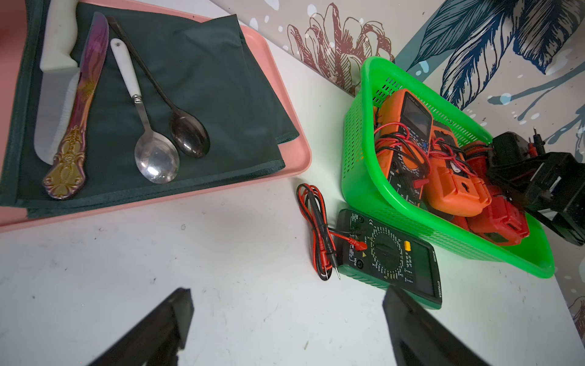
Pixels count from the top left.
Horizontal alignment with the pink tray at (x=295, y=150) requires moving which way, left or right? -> right
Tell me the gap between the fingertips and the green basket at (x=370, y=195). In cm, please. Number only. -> 19.3
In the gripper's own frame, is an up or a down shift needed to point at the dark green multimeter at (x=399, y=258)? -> down
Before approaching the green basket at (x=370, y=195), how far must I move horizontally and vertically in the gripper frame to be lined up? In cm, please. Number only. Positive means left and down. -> (-10.2, +4.4)
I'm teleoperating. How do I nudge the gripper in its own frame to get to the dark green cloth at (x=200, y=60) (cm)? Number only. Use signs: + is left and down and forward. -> (+12.2, -9.7, +26.0)
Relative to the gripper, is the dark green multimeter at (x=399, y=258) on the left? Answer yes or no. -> No
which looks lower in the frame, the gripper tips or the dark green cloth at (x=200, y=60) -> The gripper tips
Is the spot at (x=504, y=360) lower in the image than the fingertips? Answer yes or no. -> Yes
